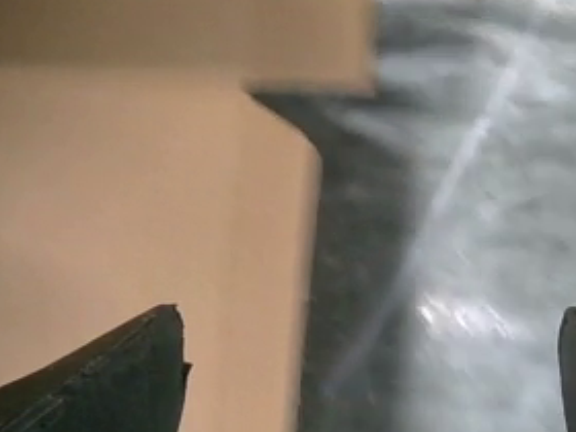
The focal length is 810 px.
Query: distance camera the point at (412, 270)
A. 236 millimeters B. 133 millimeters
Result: A
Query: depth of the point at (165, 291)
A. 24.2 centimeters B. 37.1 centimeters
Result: A
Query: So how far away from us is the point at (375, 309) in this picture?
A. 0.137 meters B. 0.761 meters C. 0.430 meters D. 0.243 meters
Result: D
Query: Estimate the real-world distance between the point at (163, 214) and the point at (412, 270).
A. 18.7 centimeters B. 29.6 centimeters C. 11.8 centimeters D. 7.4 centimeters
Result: D
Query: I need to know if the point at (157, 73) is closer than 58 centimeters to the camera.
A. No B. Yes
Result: B
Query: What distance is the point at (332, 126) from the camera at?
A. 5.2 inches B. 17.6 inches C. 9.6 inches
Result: C
